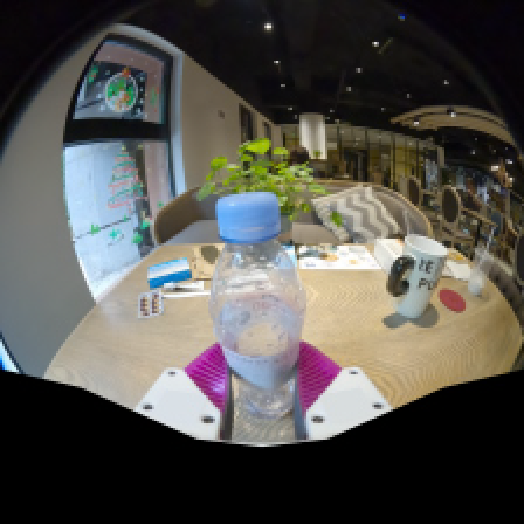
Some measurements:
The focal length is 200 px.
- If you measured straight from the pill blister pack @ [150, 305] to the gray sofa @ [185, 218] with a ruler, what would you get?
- About 125.4 cm apart.
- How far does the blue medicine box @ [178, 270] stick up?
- I'd say 2.9 cm.
